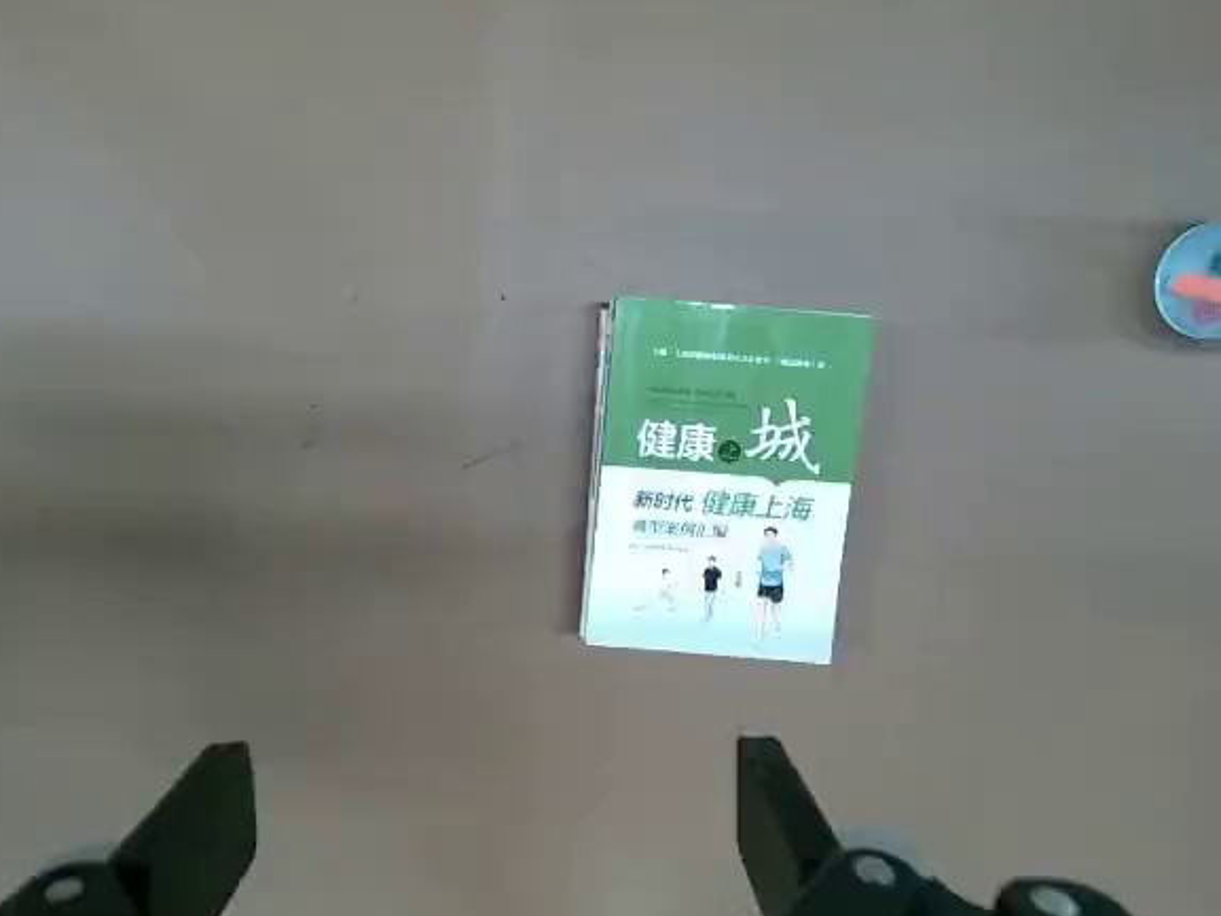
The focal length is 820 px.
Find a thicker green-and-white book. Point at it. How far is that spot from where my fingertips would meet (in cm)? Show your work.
Where the fingertips would meet: pixel (501, 743), depth ≈ 15.6 cm
Thicker green-and-white book: pixel (731, 479), depth ≈ 55.5 cm
Ahead = object depth - fingertip depth = 55.5 - 15.6 = 39.9 cm
Right of the fingertips ≈ 13.3 cm
Down from the fingertips ≈ -3.9 cm
Total distance = sqrt(ahead^2 + right^2 + down^2) = sqrt(39.9^2 + 13.3^2 + (-3.9)^2) = 42.2 cm
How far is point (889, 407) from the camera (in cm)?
59.0
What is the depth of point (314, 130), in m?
0.56
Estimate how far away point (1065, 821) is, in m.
0.64
